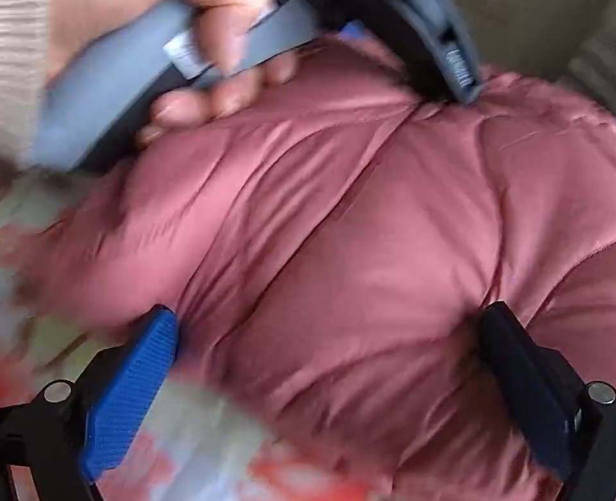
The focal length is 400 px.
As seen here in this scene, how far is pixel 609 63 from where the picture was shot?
1.884 ft

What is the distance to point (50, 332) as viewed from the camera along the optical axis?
145 millimetres

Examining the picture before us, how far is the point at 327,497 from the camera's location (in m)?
0.136

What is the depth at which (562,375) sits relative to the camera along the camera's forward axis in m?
0.076

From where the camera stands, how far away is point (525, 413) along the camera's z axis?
0.265 ft

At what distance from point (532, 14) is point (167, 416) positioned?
1.149m

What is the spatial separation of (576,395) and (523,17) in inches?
43.73

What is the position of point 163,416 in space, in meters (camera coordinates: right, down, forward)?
(-0.057, 0.066, 0.140)

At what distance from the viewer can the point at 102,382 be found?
7.7 cm

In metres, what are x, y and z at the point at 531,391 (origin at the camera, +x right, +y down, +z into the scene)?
(0.052, 0.035, 0.079)

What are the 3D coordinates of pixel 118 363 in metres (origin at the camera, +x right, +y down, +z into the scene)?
(-0.045, 0.028, 0.085)

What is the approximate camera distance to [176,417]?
0.142m

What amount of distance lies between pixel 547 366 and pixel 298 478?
0.105 metres

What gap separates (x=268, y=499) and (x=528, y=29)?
1147 mm

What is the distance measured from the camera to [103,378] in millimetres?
79

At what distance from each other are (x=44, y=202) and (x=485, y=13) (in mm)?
1093

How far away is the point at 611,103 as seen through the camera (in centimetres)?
59.4
